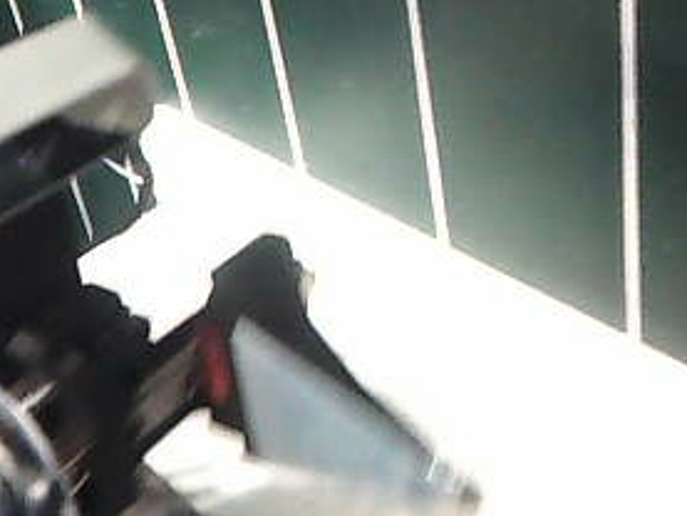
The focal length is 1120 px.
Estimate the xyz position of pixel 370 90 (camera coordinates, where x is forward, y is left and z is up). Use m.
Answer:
(0.404, -0.010, 0.060)

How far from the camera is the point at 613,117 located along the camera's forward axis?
1.071 feet

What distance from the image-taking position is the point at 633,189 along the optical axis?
1.107ft

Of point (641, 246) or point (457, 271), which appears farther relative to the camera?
point (457, 271)

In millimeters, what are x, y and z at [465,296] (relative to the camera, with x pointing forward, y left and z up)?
(429, -44, -14)

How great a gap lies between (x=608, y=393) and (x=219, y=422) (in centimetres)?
15.2

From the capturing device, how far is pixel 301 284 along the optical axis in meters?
0.290

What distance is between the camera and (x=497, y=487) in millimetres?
410

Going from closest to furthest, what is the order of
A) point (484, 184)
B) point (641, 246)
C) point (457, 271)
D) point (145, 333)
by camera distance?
point (145, 333), point (641, 246), point (484, 184), point (457, 271)

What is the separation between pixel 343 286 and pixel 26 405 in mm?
230

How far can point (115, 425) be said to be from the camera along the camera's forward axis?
26.9 cm

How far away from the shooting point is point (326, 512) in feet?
1.344

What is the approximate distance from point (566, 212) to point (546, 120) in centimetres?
3.3

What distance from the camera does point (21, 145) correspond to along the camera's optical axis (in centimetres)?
21.1

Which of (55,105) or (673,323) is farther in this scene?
(673,323)

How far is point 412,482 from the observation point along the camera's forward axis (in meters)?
0.251

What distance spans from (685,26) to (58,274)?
16.7cm

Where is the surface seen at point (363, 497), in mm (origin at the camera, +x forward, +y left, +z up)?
(269, -4, -55)

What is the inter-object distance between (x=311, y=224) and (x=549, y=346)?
0.119m

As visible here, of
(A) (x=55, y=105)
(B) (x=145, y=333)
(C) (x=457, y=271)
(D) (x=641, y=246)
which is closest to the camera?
(A) (x=55, y=105)

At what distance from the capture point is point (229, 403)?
11.68 inches

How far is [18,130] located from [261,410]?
109 millimetres

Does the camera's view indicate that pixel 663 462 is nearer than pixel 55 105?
No
